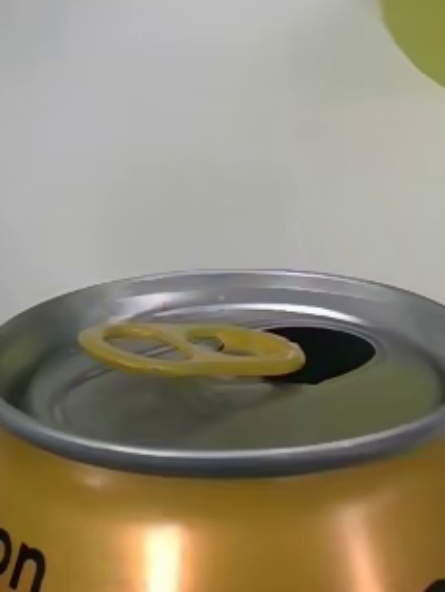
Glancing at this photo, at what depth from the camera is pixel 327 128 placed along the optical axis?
410 millimetres

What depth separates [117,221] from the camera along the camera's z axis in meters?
0.423

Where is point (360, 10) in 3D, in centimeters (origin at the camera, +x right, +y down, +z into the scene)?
(7.4, -15.1, 42.6)

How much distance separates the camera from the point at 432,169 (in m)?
0.389

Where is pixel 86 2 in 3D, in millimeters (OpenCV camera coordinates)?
(-79, -170, 473)

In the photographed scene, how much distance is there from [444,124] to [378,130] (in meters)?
0.033

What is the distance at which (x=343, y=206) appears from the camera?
0.395 m

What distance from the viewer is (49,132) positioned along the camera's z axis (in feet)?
1.479

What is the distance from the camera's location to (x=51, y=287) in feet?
1.375

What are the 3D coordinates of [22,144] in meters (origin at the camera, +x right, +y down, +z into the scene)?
(-0.114, -0.085, 0.453)

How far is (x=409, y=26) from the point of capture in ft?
1.249

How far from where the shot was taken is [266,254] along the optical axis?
39.7cm

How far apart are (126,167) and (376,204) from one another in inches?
5.44

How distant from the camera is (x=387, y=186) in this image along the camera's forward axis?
39.2 centimetres
